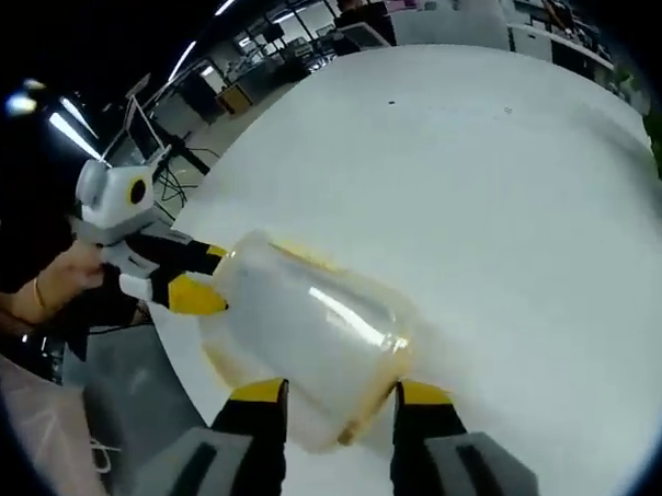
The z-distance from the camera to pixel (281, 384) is 9.3cm.
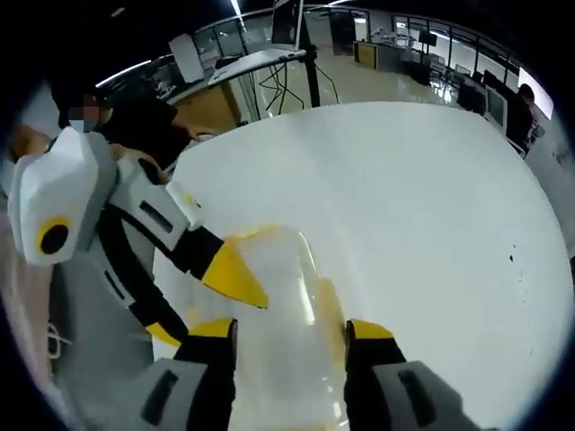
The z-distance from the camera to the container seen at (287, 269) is 21.5cm.
